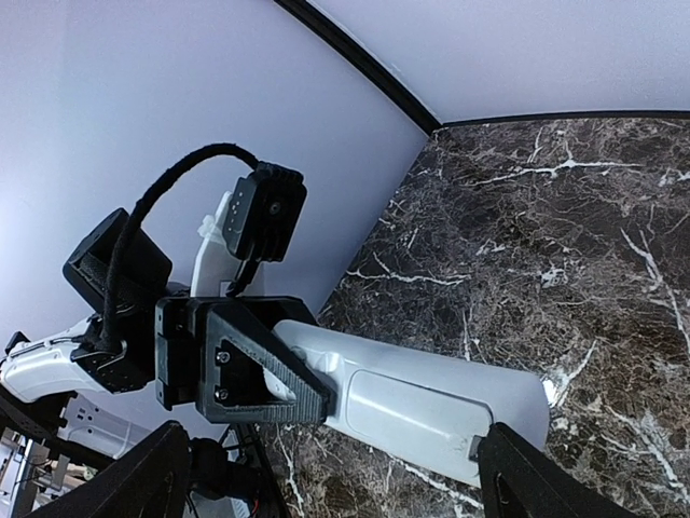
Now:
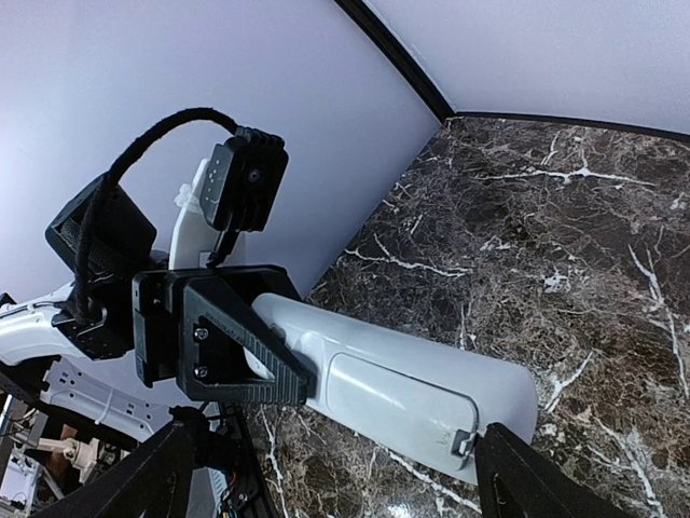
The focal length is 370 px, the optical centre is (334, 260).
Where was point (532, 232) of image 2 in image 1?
[524, 230]
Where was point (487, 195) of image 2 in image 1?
[479, 201]
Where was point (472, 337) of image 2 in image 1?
[476, 341]
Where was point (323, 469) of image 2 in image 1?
[342, 489]
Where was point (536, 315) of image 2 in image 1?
[536, 311]
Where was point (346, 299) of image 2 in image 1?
[352, 319]
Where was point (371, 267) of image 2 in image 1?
[373, 285]
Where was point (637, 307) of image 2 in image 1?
[636, 288]
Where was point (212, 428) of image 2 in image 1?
[232, 459]
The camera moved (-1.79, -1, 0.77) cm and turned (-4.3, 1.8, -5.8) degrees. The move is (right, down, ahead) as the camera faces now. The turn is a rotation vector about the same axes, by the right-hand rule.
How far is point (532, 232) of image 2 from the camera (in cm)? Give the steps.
Match in image 1: (524, 230)
Lens distortion: too large to triangulate
Depth by eye ≈ 41.1 cm
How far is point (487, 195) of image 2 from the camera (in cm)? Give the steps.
Match in image 1: (479, 201)
Lens distortion: too large to triangulate
Depth by eye ≈ 50.1 cm
